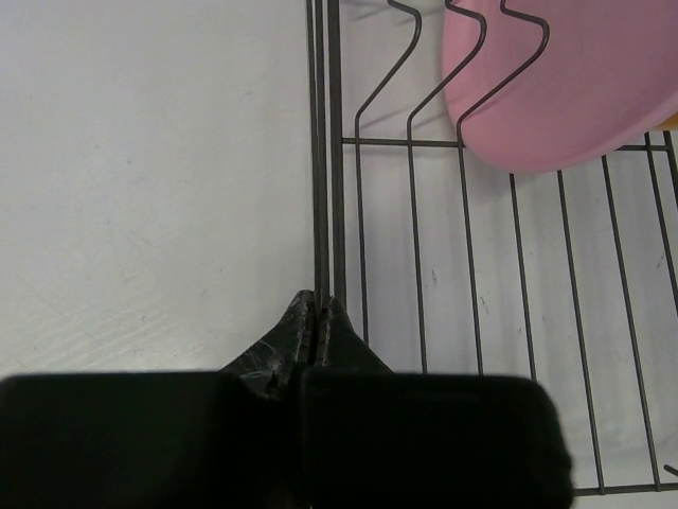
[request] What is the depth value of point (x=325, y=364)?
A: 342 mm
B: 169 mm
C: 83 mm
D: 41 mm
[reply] C
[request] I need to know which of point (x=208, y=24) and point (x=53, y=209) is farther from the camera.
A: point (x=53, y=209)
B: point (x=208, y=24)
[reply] B
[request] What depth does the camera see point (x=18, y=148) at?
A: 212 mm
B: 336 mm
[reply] A
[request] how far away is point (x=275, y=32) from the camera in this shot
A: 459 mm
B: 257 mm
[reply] B
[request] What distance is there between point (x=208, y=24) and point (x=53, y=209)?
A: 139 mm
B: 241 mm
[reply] A
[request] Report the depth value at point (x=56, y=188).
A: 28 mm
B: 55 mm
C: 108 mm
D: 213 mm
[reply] D
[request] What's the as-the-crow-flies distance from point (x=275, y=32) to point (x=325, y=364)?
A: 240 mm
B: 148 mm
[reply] A
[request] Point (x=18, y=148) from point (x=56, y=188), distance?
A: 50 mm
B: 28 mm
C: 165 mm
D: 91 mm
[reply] B
